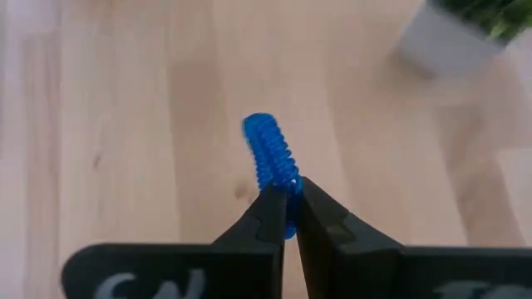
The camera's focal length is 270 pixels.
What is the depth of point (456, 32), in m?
0.190
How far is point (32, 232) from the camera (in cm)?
21.0
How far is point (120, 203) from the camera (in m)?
0.218
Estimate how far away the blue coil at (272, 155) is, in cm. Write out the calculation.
True size ≈ 5.1 cm
Opposite edges: (260, 113), (294, 233)
Size in pixels = √((294 - 260)² + (233 - 113)²) = 125 px
Depth = focal length · true size / size in pixels = 270 · 5.1 / 125 = 11.0 cm
